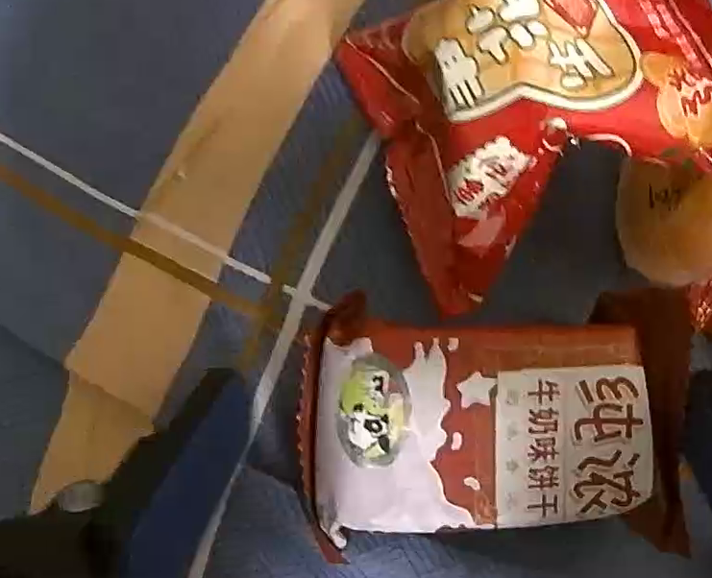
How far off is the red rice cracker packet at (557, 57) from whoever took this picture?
0.089 meters
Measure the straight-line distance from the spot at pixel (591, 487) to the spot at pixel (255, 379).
0.075 meters
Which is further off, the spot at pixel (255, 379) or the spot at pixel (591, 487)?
the spot at pixel (255, 379)
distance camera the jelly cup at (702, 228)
0.104 meters
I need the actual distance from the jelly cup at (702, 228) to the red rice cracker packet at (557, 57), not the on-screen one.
0.048 meters
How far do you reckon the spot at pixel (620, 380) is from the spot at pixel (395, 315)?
0.051 meters
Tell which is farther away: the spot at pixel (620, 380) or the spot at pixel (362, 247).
the spot at pixel (362, 247)
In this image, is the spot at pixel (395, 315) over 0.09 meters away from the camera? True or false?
true
